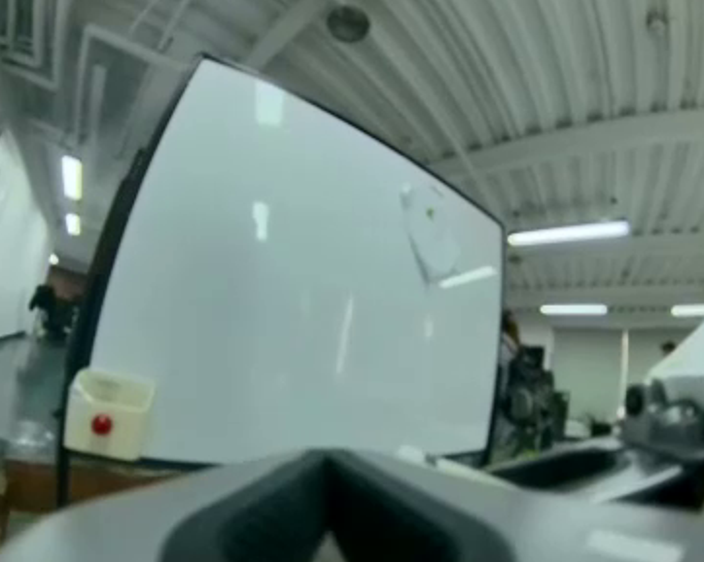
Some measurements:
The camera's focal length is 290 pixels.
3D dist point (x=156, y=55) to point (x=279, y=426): 7.0 feet
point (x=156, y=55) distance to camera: 4.4 feet
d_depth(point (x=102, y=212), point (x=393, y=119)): 4.0 feet
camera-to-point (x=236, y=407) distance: 1.7 feet
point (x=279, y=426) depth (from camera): 1.8 feet
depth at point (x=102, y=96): 5.2 feet
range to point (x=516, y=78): 5.4 feet
